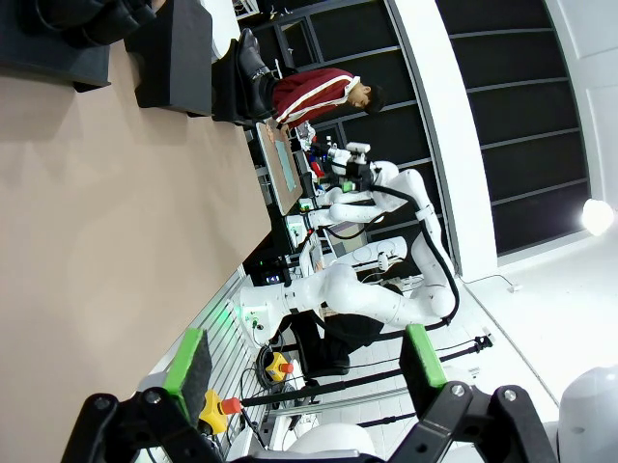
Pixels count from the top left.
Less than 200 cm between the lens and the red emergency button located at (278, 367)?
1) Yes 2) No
1)
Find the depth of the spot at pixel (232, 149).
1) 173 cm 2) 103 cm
2)
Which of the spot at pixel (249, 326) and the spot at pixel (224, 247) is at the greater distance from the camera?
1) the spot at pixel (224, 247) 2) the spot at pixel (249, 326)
2)
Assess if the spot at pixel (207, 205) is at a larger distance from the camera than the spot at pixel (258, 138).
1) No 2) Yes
1)
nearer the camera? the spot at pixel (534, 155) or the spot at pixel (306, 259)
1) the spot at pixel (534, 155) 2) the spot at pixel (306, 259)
2)
